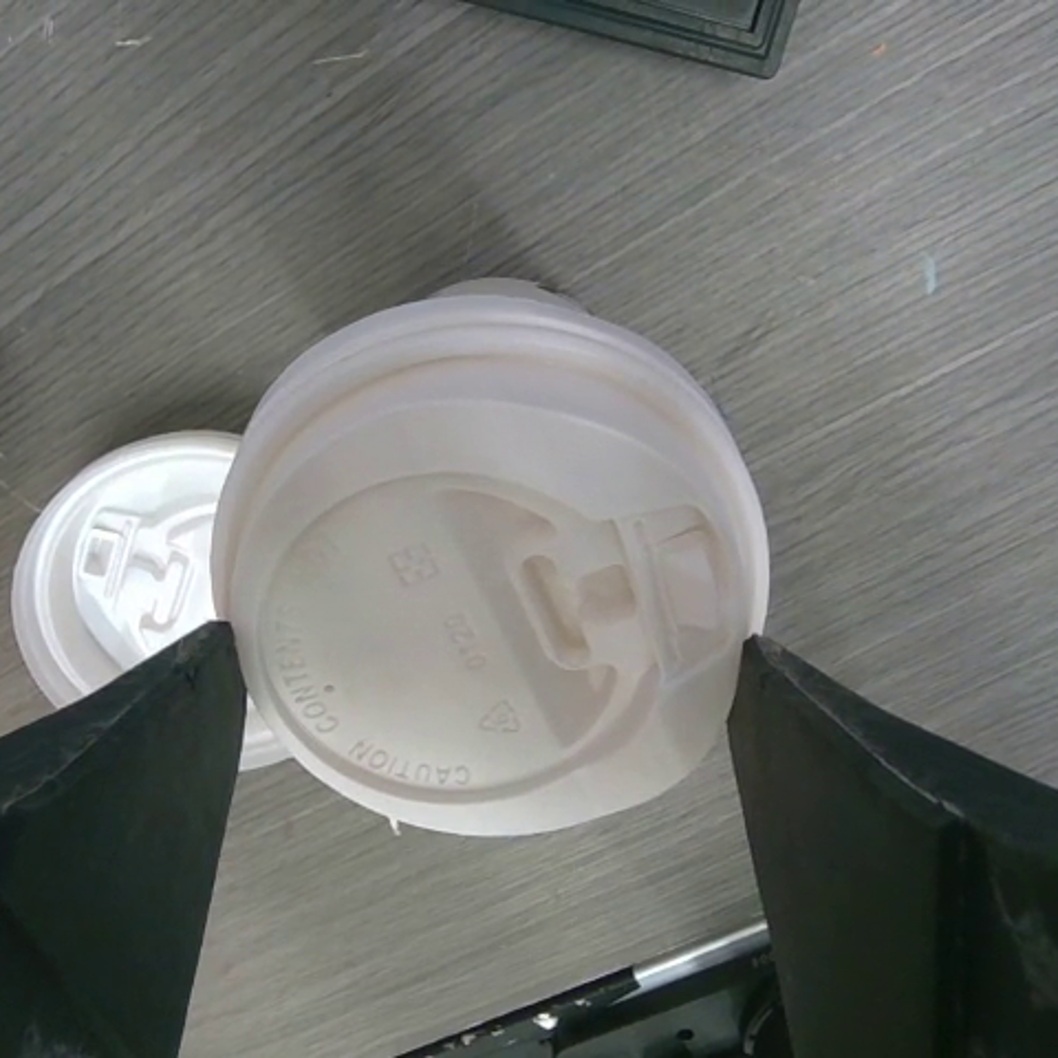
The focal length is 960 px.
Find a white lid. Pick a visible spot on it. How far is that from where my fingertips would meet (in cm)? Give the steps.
Where the fingertips would meet: pixel (486, 657), depth ≈ 14.9 cm
White lid: pixel (494, 552), depth ≈ 13.2 cm
Forward = object depth - fingertip depth = 13.2 - 14.9 = -1.7 cm
Right of the fingertips ≈ 0.1 cm
Down from the fingertips ≈ -1.7 cm
Distance = √(forward² + right² + down²) = √((-1.7)² + 0.1² + (-1.7)²) = 2.4 cm
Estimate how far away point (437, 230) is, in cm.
23.3
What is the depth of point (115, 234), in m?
0.234
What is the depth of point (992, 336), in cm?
24.3
